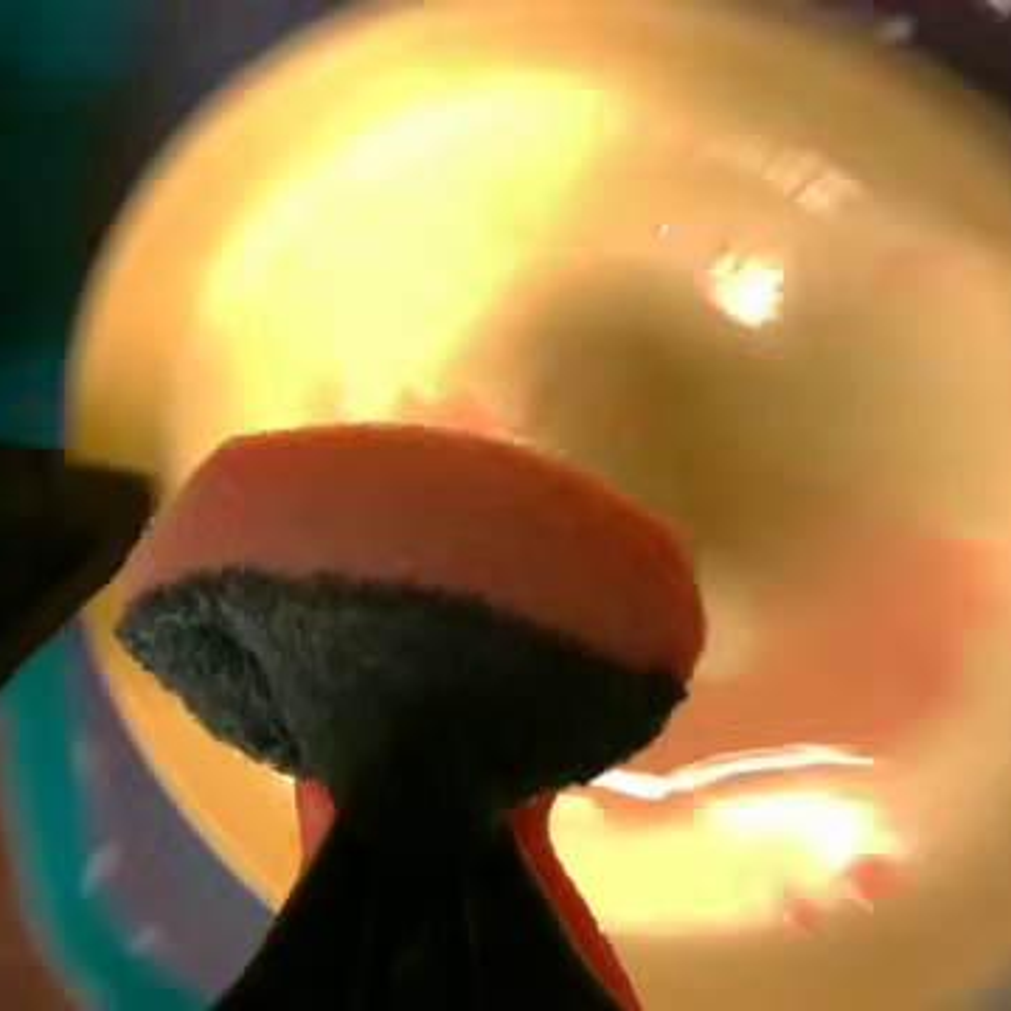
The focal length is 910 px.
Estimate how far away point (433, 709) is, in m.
0.076
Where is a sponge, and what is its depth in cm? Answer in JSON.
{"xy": [414, 619], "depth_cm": 7.5}
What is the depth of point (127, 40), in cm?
19.0
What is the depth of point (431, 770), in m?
0.076
